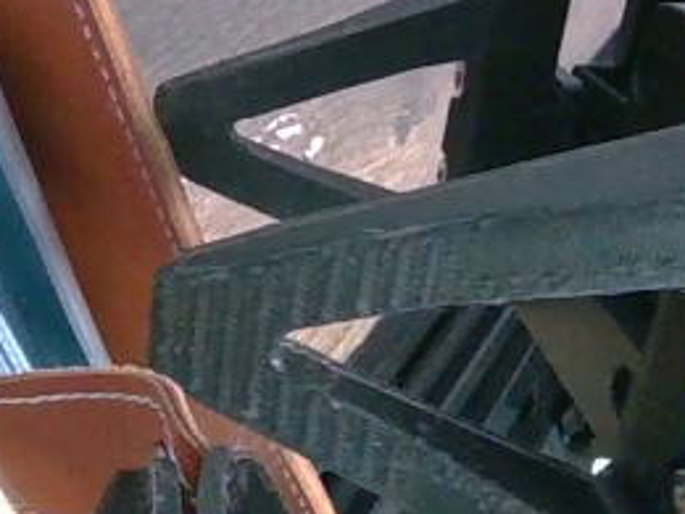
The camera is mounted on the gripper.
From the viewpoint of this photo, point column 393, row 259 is 115 mm away.
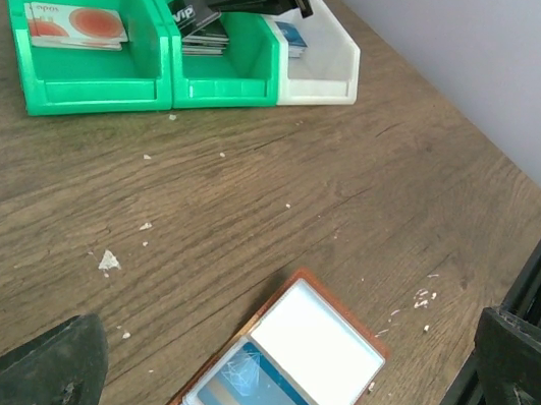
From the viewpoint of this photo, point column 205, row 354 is 298 mm away.
